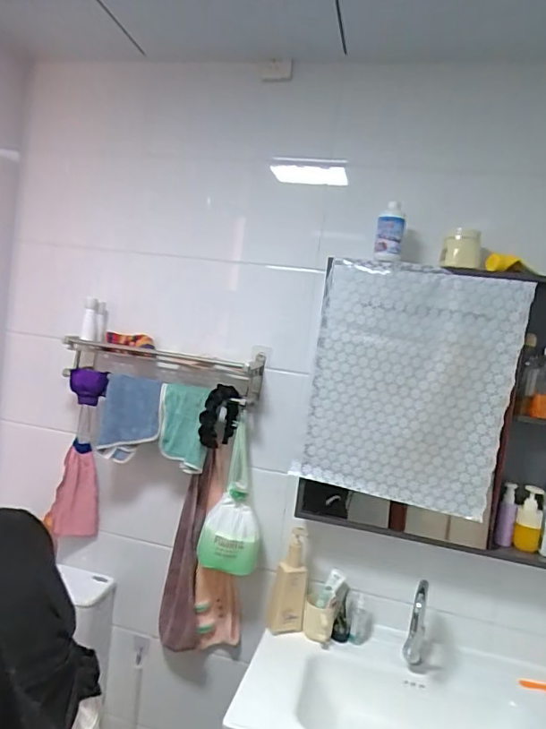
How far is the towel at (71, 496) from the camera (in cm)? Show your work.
Endpoints: (75, 442), (75, 538)
Physical size ≈ 29.6 cm
Apparent size = 538 - 442 = 96 px
Focal length ≈ 510 px
Distance = focal length · physical size / apparent size = 510 · 29.6 / 96 = 157.2 cm
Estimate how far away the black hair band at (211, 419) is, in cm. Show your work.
Endpoints: (225, 385), (211, 449)
Physical size ≈ 17.8 cm
Apparent size = √((225 - 211)² + (449 - 385)²) = 66 px
Distance = focal length · physical size / apparent size = 510 · 17.8 / 66 = 137.5 cm
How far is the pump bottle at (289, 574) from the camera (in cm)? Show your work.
Endpoints: (297, 526), (282, 634)
Physical size ≈ 28.9 cm
Apparent size = √((297 - 282)² + (634 - 526)²) = 109 px
Distance = focal length · physical size / apparent size = 510 · 28.9 / 109 = 135.2 cm
